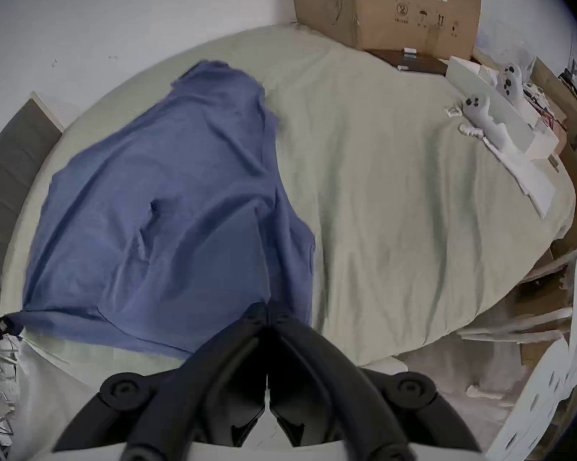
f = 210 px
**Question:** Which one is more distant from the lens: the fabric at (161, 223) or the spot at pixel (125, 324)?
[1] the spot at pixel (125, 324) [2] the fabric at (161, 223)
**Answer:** 2

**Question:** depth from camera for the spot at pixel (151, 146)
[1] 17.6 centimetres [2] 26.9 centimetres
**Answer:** 2

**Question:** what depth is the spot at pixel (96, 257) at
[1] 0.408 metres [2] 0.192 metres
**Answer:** 2

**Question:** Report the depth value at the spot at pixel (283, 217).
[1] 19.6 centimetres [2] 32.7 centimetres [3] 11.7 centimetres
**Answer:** 1

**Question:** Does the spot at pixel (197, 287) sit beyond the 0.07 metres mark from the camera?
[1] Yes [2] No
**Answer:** 1

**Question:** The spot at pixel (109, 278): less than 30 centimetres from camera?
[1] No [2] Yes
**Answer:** 2

